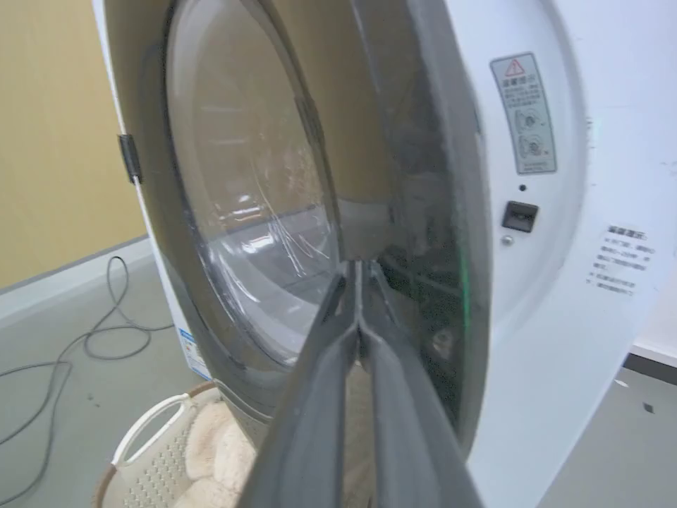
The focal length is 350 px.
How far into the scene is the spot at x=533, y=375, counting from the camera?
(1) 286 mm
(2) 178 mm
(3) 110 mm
(1)
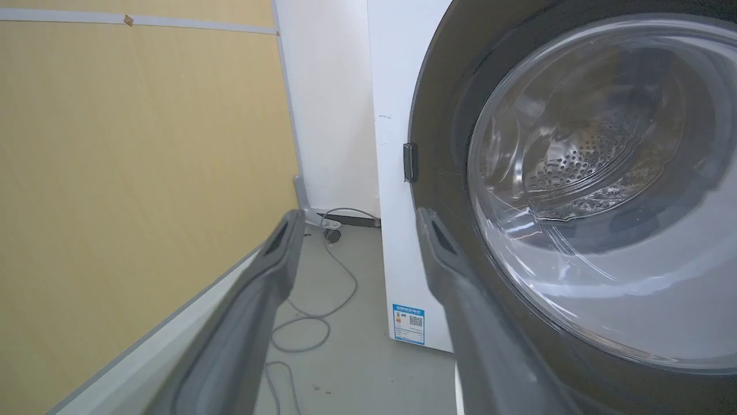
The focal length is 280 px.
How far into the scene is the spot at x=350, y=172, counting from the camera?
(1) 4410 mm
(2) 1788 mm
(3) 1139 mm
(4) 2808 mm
(3)
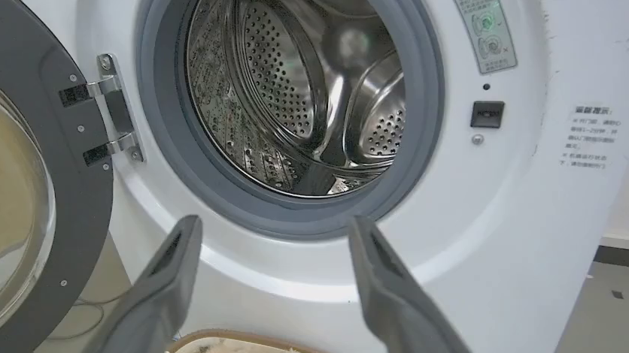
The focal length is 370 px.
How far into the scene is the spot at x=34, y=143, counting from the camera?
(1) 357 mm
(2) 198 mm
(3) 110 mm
(1)
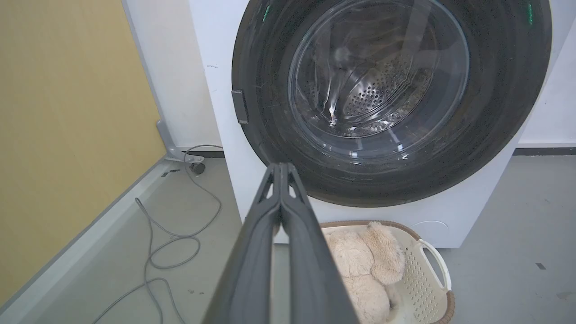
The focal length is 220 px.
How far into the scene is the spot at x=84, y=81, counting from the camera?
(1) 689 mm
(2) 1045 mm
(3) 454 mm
(1)
